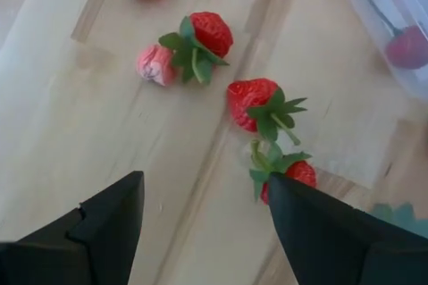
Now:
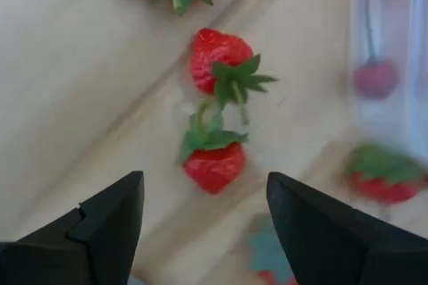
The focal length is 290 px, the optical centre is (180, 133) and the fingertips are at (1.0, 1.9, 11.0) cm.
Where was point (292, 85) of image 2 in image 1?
[332, 88]
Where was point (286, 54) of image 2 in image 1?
[311, 67]
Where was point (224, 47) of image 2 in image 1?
[251, 93]
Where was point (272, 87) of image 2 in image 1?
[307, 103]
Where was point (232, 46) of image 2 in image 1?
[257, 88]
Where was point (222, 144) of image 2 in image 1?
[284, 169]
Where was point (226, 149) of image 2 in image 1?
[290, 171]
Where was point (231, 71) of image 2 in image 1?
[265, 108]
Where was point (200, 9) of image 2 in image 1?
[221, 72]
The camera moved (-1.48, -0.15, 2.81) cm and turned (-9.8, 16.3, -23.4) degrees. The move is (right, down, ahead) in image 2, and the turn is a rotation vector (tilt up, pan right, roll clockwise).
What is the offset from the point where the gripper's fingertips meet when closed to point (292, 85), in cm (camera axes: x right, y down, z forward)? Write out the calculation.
Same point in image 1: (332, 88)
Lens distortion: small
With the camera's turn undone = (332, 88) rotated by (9.8, -16.3, 23.4) degrees = (256, 88)
Shift in x = 256 − 292 = -36 px
Pixels from centre = 256 − 180 = 76 px
Depth = (focal length × move right − pixels from centre × move ahead) / shift = (290 × (-1.48) − 76 × 2.81) / (-36) = (-429.2 − 213.56) / (-36) = -642.76 / (-36) = 17.9 cm
Right of the camera = (x − centre x) × depth / focal length = (292 − 180) × 17.9 / 290 = 6.9 cm
Down from the camera = (y − centre y) × depth / focal length = (85 − 133) × 17.9 / 290 = -3.0 cm
From the fingertips = (right, down, depth) − fingertips = (6.9, -3.0, 17.9) − (1.0, 1.9, 11.0) = (5.9, -4.9, 6.9) cm
Between the fingers? no
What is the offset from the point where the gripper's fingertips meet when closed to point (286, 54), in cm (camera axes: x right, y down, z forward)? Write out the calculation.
Same point in image 1: (311, 67)
Lens distortion: small
With the camera's turn undone = (311, 67) rotated by (9.8, -16.3, 23.4) degrees = (249, 62)
Shift in x = 249 − 286 = -37 px
Pixels from centre = 249 − 180 = 69 px
Depth = (focal length × move right − pixels from centre × move ahead) / shift = (290 × (-1.48) − 69 × 2.81) / (-37) = (-429.2 − 193.89) / (-37) = -623.09 / (-37) = 16.8 cm
Right of the camera = (x − centre x) × depth / focal length = (286 − 180) × 16.8 / 290 = 6.1 cm
Down from the camera = (y − centre y) × depth / focal length = (54 − 133) × 16.8 / 290 = -4.6 cm
From the fingertips = (right, down, depth) − fingertips = (6.1, -4.6, 16.8) − (1.0, 1.9, 11.0) = (5.1, -6.5, 5.8) cm
Between the fingers? no
